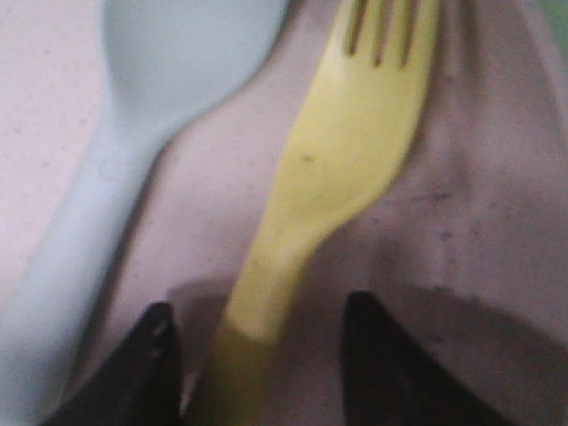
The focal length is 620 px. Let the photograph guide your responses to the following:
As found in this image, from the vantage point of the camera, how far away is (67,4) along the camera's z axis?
0.114 m

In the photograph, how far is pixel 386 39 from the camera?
109 millimetres

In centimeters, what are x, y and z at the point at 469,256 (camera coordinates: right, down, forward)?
(3.5, 0.8, 12.2)

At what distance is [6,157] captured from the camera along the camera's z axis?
0.399 ft

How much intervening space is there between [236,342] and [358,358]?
0.077ft

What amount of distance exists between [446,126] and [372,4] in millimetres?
26

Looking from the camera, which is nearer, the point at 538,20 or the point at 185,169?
the point at 538,20

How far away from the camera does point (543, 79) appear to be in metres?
0.103

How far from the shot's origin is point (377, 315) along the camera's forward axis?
0.105 metres

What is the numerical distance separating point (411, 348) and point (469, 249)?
0.034 meters

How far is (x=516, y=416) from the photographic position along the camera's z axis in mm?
115

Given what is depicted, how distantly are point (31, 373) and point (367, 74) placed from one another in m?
0.086

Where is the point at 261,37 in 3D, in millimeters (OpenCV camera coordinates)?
(-4, -34, 118)

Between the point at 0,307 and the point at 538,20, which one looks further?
the point at 0,307

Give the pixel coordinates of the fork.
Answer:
(336, 167)

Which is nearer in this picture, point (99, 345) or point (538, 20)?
point (538, 20)

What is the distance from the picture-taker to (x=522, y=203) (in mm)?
113

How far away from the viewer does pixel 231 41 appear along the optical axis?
118 mm
